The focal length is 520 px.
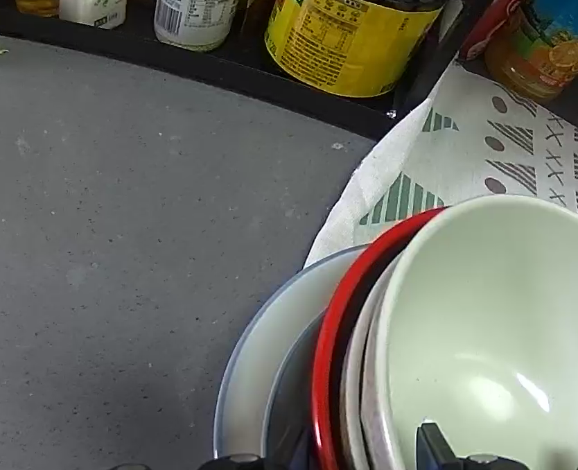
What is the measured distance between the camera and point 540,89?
1.347 feet

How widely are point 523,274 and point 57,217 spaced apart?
235mm

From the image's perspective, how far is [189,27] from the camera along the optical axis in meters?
0.316

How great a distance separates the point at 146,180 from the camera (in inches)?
11.44

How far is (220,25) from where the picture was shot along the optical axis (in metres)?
0.324

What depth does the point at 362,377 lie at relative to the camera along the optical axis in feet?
0.426

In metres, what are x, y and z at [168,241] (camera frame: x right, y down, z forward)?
(-0.065, 0.002, 0.275)

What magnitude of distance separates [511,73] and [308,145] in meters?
0.216

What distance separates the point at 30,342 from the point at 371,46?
0.243m

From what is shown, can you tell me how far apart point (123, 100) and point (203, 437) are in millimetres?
212

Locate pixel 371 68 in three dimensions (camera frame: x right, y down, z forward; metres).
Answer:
(0.048, -0.104, 0.304)

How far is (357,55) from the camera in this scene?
0.964 feet

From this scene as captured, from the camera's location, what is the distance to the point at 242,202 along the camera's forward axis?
11.76 inches

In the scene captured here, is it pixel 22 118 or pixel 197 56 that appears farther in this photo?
pixel 197 56

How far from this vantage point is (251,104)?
338 mm

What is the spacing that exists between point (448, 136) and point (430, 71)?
8.5 centimetres

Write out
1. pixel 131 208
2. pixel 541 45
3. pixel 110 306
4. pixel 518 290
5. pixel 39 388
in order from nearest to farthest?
pixel 518 290, pixel 39 388, pixel 110 306, pixel 131 208, pixel 541 45

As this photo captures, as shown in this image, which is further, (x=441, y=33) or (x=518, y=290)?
(x=441, y=33)

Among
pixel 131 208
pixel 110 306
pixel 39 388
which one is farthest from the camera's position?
pixel 131 208

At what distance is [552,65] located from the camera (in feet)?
1.262

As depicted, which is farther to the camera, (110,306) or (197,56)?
(197,56)

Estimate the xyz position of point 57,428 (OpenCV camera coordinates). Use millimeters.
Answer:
(-112, 85, 213)

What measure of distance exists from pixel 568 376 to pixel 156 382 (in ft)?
0.628
